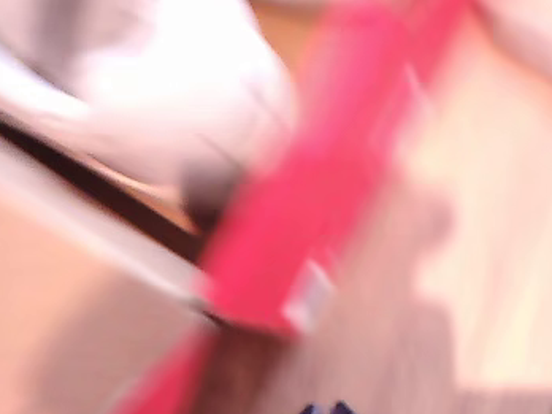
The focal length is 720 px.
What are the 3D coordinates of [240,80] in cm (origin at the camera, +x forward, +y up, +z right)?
(22.1, 3.8, -1.1)

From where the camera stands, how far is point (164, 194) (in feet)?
0.78

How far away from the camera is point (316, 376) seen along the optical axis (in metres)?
0.27

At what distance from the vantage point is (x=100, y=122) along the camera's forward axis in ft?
0.69

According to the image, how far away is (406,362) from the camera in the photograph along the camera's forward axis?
0.26 m

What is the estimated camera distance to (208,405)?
27.4 cm

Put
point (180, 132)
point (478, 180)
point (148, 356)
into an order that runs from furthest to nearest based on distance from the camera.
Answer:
point (478, 180), point (180, 132), point (148, 356)

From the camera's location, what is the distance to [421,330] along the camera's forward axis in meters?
0.26

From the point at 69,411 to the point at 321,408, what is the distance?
0.11m

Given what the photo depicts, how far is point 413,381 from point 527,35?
0.14 metres

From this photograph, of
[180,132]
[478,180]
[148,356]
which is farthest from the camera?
[478,180]

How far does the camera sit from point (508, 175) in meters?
0.26

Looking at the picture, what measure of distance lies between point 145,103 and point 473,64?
0.13m

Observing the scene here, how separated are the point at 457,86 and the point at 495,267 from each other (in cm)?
7.0

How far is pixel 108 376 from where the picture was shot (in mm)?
179

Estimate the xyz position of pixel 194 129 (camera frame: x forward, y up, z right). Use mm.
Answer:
(219, 23, -24)

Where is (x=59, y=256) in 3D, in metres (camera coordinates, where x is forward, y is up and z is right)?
(0.180, -0.012, -0.053)

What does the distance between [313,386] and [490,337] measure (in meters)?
0.07

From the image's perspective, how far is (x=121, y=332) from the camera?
176 mm

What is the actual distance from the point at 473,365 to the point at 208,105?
0.431 feet

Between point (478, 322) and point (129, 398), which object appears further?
point (478, 322)

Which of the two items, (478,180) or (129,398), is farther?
(478,180)

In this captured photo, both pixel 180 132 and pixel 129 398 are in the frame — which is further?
pixel 180 132
